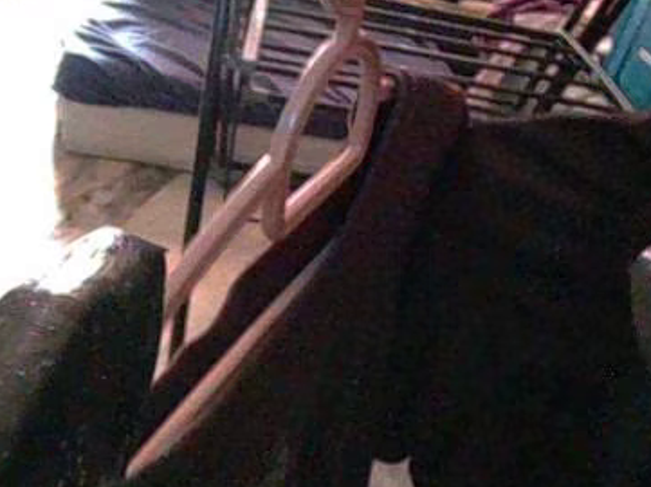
Prompt: What is the distance between the camera and pixel <650, 347>?
Response: 9.6 cm

Prompt: What is the direct line distance between pixel <136, 314> and pixel <137, 383>?
Response: 0.8 cm

Prompt: Say the depth of pixel <13, 343>.
Response: 6.8 cm

